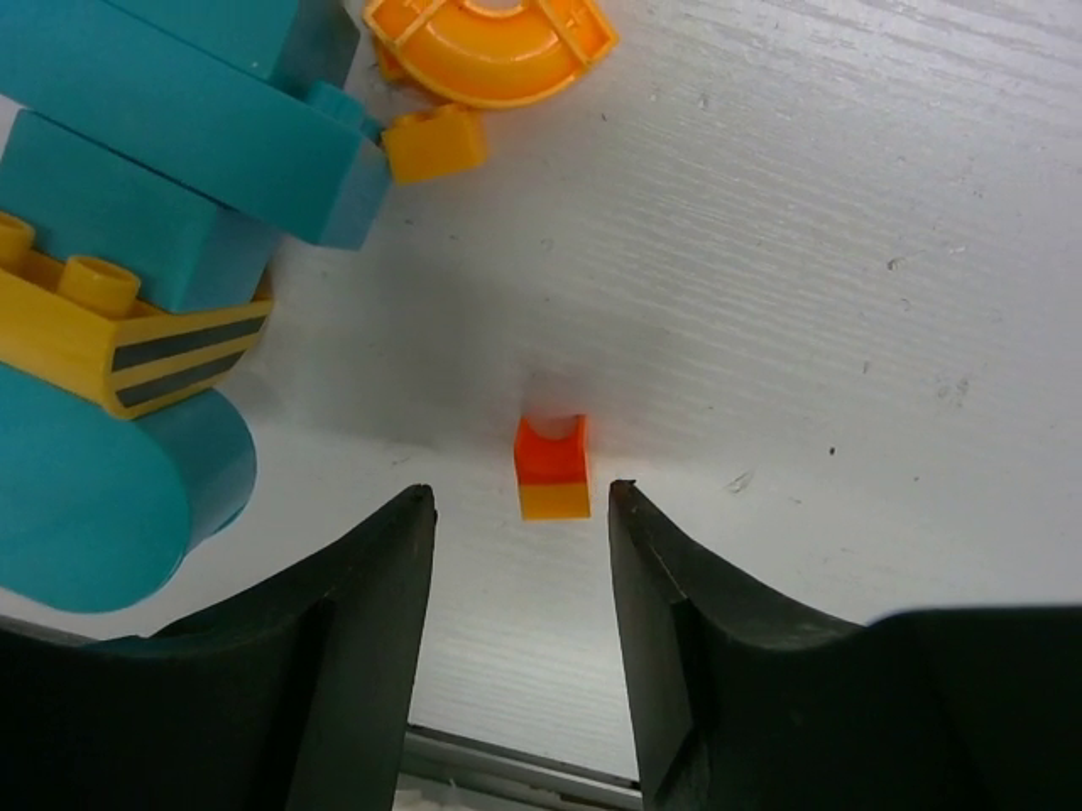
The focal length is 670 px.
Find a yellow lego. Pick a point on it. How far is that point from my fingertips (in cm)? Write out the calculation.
Where the fingertips would meet: pixel (520, 497), depth ≈ 14.9 cm
Yellow lego: pixel (76, 330), depth ≈ 9.2 cm
Ahead = object depth − fingertip depth = 9.2 − 14.9 = -5.7 cm
Right of the fingertips ≈ -6.0 cm
Down from the fingertips ≈ -3.0 cm
Straight-line distance = √(ahead² + right² + down²) = √((-5.7)² + (-6.0)² + (-3.0)²) = 8.8 cm
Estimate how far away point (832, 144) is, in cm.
12.9
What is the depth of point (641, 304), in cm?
14.6
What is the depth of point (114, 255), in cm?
10.3
